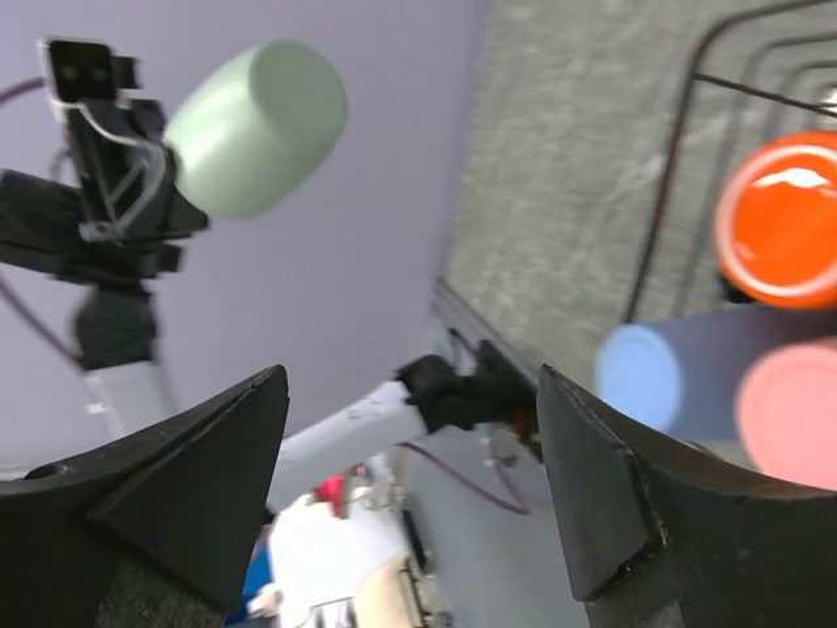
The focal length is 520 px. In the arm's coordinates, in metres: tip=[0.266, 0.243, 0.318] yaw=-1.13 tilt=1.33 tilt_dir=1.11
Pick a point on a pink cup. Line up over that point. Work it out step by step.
Pink cup: pixel (786, 404)
Where the gripper would land: (773, 356)
Error right in the image ≈ 0.006 m
Error up in the image ≈ -0.018 m
Image right, in the arm's axes = (cos(yaw), sin(yaw)) = (cos(-1.13), sin(-1.13)) = (0.427, -0.904)
Image up, in the arm's axes = (-sin(yaw), cos(yaw)) = (0.904, 0.427)
Move = error right × image right + error up × image up = 0.006 × (0.427, -0.904) + (-0.018) × (0.904, 0.427) = (-0.014, -0.013) m
Target = tip + move = (0.266, 0.243) + (-0.014, -0.013) = (0.252, 0.230) m
Distance to move = √((-0.014)² + (-0.013)²) = 0.019 m
Lined up before the move (within 0.02 m)? 0.019 < 0.02, so yes
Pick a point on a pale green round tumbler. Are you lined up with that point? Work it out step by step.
Pale green round tumbler: pixel (263, 121)
Where the gripper would land: (773, 356)
Error right in the image ≈ -0.112 m
Error up in the image ≈ 0.108 m
Image right, in the arm's axes = (cos(yaw), sin(yaw)) = (cos(-1.13), sin(-1.13)) = (0.427, -0.904)
Image up, in the arm's axes = (-sin(yaw), cos(yaw)) = (0.904, 0.427)
Move = error right × image right + error up × image up = -0.112 × (0.427, -0.904) + 0.108 × (0.904, 0.427) = (0.050, 0.147) m
Target = tip + move = (0.266, 0.243) + (0.050, 0.147) = (0.316, 0.390) m
Distance to move = √(0.050² + 0.147²) = 0.155 m
Lined up (within 0.02 m)? 0.155 ≥ 0.02, so no
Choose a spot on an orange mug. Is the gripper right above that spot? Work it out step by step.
Orange mug: pixel (774, 229)
Where the gripper would land: (773, 356)
Error right in the image ≈ -0.029 m
Error up in the image ≈ 0.057 m
Image right, in the arm's axes = (cos(yaw), sin(yaw)) = (cos(-1.13), sin(-1.13)) = (0.427, -0.904)
Image up, in the arm's axes = (-sin(yaw), cos(yaw)) = (0.904, 0.427)
Move = error right × image right + error up × image up = -0.029 × (0.427, -0.904) + 0.057 × (0.904, 0.427) = (0.039, 0.051) m
Target = tip + move = (0.266, 0.243) + (0.039, 0.051) = (0.305, 0.294) m
Distance to move = √(0.039² + 0.051²) = 0.064 m
Lined up (within 0.02 m)? 0.064 ≥ 0.02, so no
